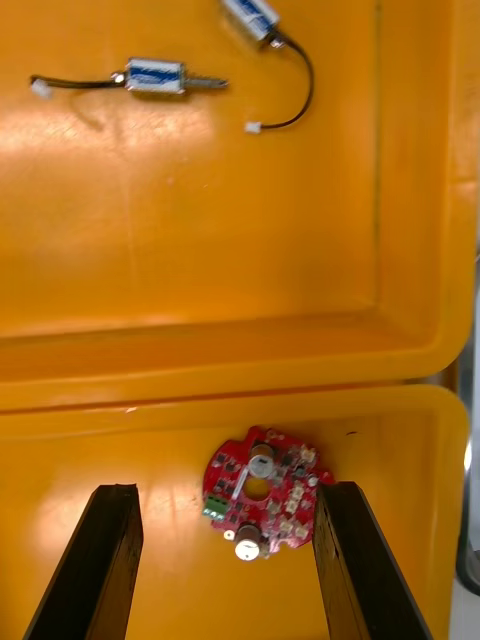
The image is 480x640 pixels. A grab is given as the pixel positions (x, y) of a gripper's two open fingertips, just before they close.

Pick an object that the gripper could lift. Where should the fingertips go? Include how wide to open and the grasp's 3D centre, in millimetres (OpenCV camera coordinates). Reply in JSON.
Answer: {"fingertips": [[176, 122], [184, 49]], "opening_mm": 38, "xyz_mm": [-28, -125, 218]}

